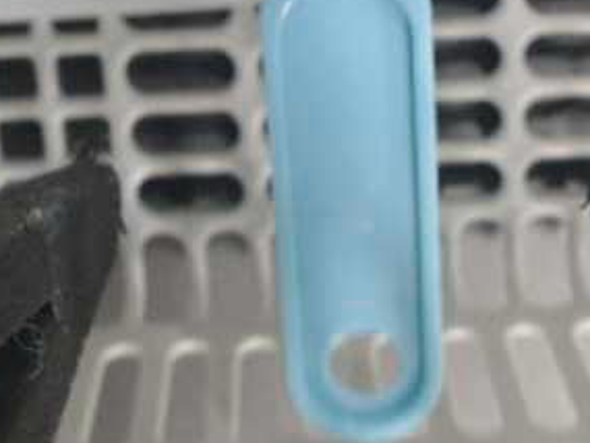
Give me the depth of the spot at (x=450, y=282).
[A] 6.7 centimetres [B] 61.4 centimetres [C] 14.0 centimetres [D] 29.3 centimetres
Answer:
D
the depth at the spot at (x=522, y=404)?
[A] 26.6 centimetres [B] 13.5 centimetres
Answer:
A
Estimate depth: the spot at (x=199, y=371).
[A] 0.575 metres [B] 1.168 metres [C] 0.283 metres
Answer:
C
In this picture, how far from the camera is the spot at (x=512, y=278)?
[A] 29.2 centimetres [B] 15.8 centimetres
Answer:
A
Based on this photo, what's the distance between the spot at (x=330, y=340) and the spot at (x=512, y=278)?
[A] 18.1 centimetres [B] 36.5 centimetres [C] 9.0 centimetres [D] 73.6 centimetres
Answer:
C
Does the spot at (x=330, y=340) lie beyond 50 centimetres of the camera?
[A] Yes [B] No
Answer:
B
